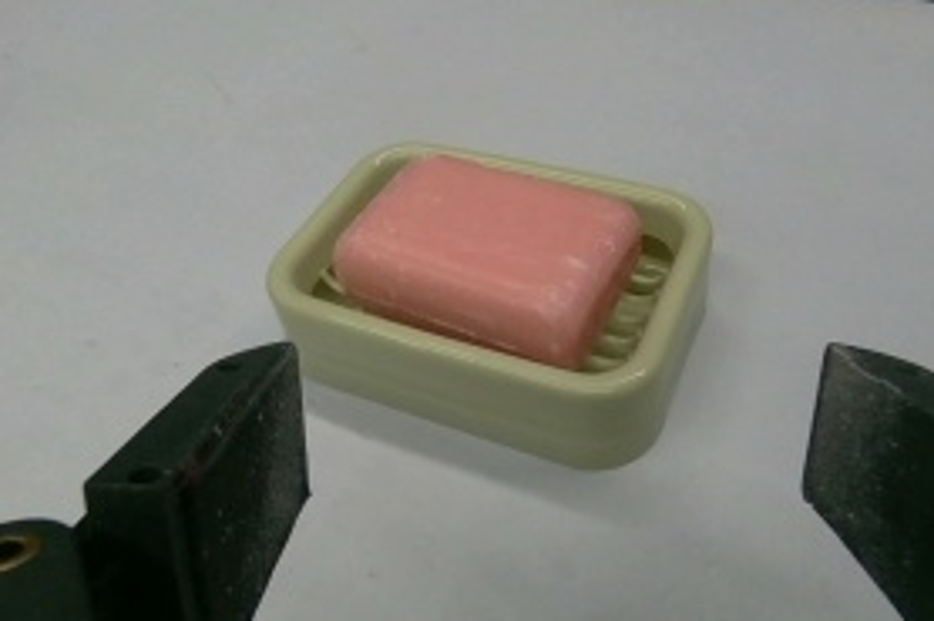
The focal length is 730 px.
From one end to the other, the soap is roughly three inches.
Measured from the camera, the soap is eight inches away.
